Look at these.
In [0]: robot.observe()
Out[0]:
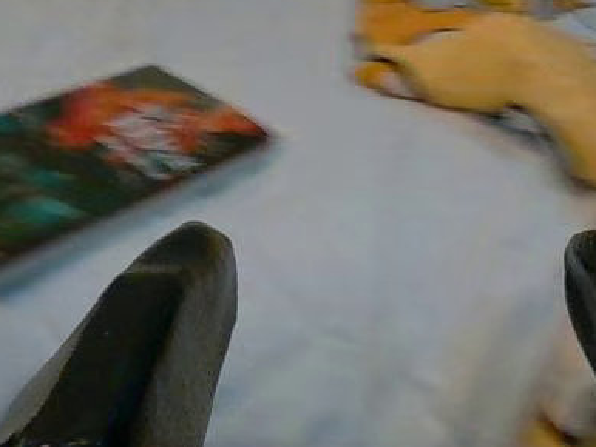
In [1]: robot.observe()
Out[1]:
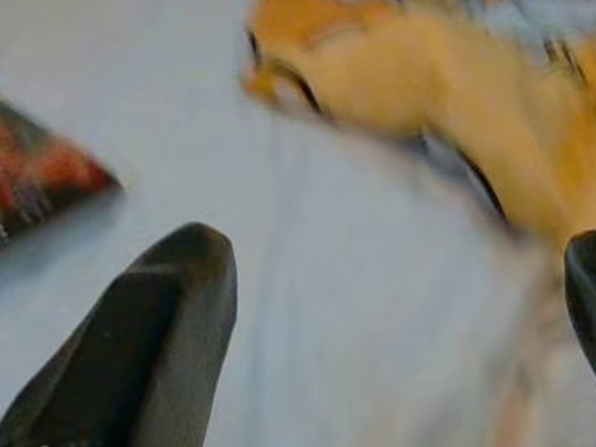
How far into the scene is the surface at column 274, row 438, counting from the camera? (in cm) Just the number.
26.4
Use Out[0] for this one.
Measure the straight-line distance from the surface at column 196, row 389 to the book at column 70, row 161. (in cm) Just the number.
34.4
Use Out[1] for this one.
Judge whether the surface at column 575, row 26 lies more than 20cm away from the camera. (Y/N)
Y
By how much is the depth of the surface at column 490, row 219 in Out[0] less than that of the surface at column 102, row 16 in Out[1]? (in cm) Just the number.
14.0
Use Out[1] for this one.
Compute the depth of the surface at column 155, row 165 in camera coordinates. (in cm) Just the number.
37.3
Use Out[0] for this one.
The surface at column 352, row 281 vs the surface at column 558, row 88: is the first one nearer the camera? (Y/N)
Y
